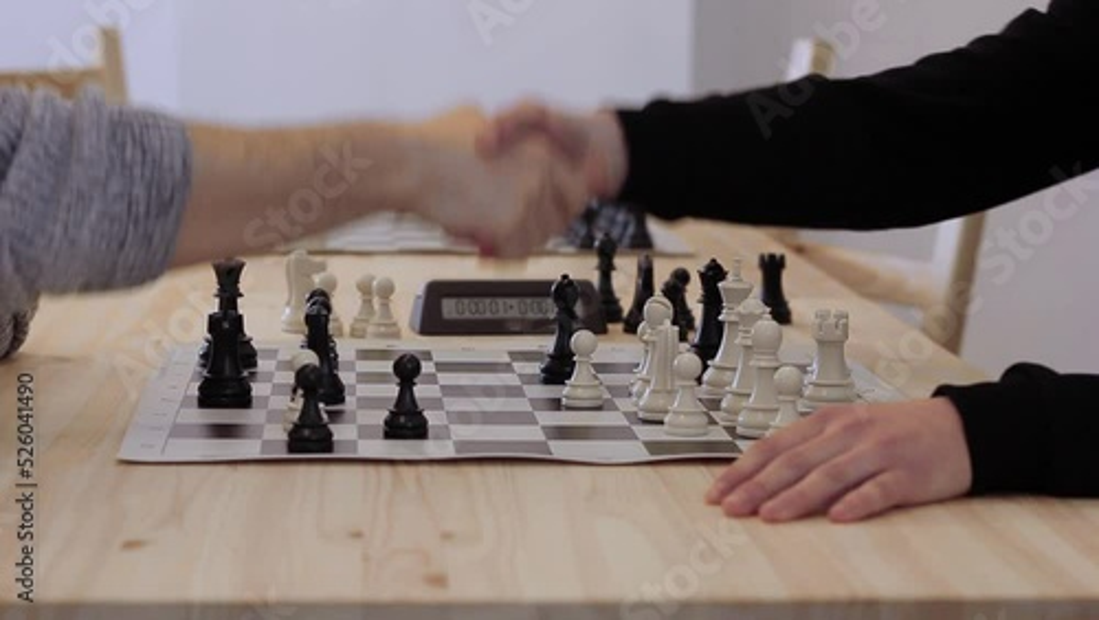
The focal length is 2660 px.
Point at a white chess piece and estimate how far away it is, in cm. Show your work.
Location: (728, 333)
Edge pixels: (715, 396), (741, 260)
Apparent span = sqrt((741 - 715)^2 + (396 - 260)^2) = 138 px
Physical span ≈ 9.4 cm
Distance from the camera = focal length * physical span / apparent span = 2660 * 9.4 / 138 = 181.2 cm
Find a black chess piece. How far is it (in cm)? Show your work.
Location: (229, 304)
Edge pixels: (225, 260), (247, 370)
Apparent span = sqrt((247 - 225)^2 + (370 - 260)^2) = 112 px
Physical span ≈ 8.0 cm
Distance from the camera = focal length * physical span / apparent span = 2660 * 8.0 / 112 = 190.0 cm
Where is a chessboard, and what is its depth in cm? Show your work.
Location: (449, 401)
Edge pixels: (132, 421), (897, 394)
Apparent span = sqrt((897 - 132)^2 + (421 - 394)^2) = 765 px
Physical span ≈ 49.0 cm
Distance from the camera = focal length * physical span / apparent span = 2660 * 49.0 / 765 = 170.4 cm
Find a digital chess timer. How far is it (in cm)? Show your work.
Location: (497, 308)
Edge pixels: (414, 308), (601, 308)
Apparent span = 601 - 414 = 187 px
Physical span ≈ 14.2 cm
Distance from the camera = focal length * physical span / apparent span = 2660 * 14.2 / 187 = 202.0 cm
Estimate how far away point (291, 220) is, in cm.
155.4
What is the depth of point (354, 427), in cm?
167.4
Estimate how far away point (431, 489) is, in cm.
155.7
